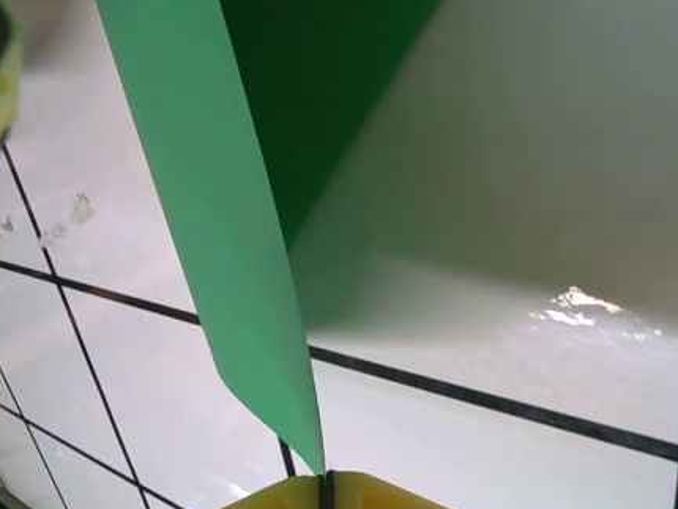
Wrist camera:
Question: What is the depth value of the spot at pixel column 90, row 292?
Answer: approximately 20.8 cm

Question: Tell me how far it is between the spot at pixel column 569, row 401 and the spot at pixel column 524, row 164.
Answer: approximately 4.5 cm

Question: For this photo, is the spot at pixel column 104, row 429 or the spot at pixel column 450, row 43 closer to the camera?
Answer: the spot at pixel column 450, row 43

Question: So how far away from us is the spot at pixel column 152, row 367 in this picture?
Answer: approximately 20.5 cm

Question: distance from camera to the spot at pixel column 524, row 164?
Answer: approximately 10.0 cm

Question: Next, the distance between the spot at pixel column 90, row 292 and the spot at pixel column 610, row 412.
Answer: approximately 16.5 cm

